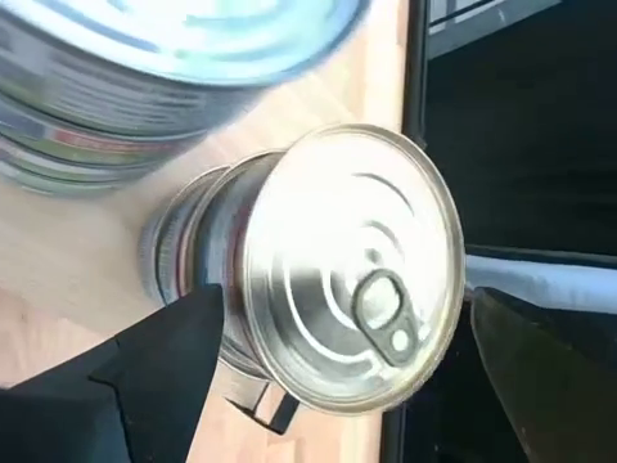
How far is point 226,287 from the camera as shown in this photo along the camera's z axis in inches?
4.36

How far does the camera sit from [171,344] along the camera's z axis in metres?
0.073

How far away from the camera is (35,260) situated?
17.9cm

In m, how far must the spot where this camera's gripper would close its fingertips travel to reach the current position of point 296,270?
0.017

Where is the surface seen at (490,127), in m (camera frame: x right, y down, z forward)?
(0.621, -0.353, 1.409)

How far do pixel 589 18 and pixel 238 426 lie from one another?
4.459 ft

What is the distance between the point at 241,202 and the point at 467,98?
1.551 m

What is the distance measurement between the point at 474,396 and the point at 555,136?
0.908 metres

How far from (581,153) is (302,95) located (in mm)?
1195

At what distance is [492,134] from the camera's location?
1401mm

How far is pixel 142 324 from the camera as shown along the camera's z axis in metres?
0.079

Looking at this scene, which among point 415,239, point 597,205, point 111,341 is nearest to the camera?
point 111,341

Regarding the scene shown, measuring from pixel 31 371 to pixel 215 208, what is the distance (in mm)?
265

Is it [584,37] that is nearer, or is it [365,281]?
[365,281]

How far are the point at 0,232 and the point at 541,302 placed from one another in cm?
124.4

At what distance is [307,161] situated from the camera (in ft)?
0.362

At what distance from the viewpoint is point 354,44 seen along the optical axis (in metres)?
0.480

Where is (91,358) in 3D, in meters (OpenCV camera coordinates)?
(-0.034, 0.020, 0.065)

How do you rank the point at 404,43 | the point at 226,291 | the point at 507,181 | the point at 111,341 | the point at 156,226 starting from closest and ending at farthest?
the point at 111,341
the point at 226,291
the point at 156,226
the point at 404,43
the point at 507,181

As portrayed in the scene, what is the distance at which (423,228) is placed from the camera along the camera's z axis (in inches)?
5.32

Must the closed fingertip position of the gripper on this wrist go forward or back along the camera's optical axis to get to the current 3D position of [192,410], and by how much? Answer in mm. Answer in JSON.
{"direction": "back", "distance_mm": 24}

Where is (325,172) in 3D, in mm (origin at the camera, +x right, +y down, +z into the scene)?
(5, -16, 113)

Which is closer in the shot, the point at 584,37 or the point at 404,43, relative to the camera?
the point at 404,43

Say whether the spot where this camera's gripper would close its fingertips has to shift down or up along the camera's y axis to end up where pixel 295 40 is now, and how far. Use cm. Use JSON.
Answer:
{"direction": "up", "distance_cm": 5.1}

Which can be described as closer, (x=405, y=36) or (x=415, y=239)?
(x=415, y=239)

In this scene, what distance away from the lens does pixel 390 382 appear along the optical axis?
128 millimetres

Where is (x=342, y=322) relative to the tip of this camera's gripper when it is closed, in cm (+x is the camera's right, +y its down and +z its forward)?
(-0.2, 0.6, 0.9)
